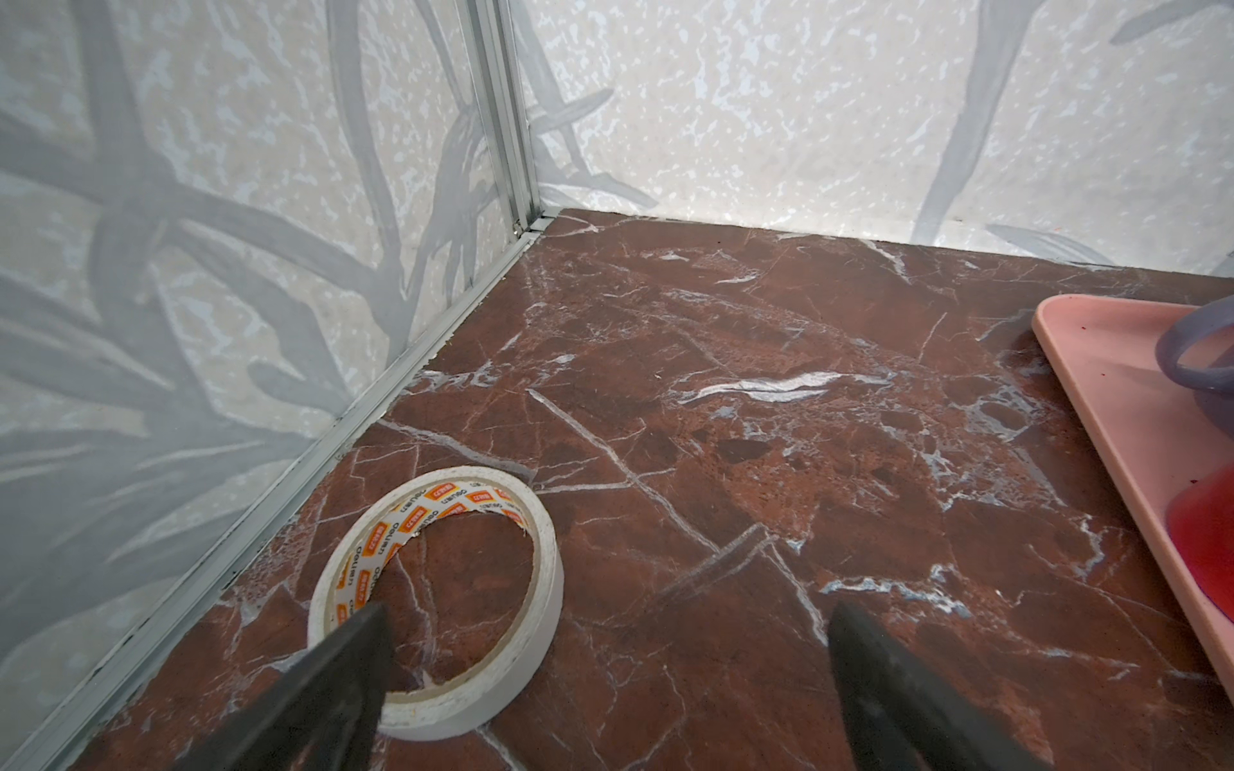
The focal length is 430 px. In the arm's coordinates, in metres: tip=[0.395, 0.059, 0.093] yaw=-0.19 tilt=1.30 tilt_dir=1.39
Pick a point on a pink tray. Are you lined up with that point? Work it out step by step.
Pink tray: pixel (1125, 424)
Going straight down, the gripper lands at: (626, 731)
Error right in the image ≈ 0.263 m
Error up in the image ≈ 0.113 m
Image right, in the arm's axes = (cos(yaw), sin(yaw)) = (cos(-0.19), sin(-0.19)) = (0.982, -0.189)
Image up, in the arm's axes = (-sin(yaw), cos(yaw)) = (0.189, 0.982)
Move = error right × image right + error up × image up = 0.263 × (0.982, -0.189) + 0.113 × (0.189, 0.982) = (0.280, 0.061) m
New position = tip + move = (0.395, 0.059) + (0.280, 0.061) = (0.675, 0.120) m
Length of the move = √(0.280² + 0.061²) = 0.287 m
Lined up (within 0.02 m)? 0.287 ≥ 0.02, so no
